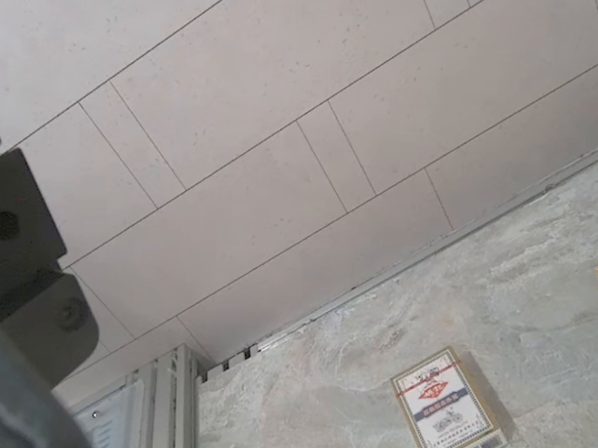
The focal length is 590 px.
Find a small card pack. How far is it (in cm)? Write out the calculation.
Location: (456, 434)
Edge pixels: (412, 432), (479, 394)
Size in pixels = √((479 − 412)² + (432 − 394)²) = 77 px
True size ≈ 5.9 cm
Distance = focal length × true size / size in pixels = 590 × 5.9 / 77 = 45.2 cm
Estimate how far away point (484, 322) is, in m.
0.522
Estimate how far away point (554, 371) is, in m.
0.456
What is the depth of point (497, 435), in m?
0.433
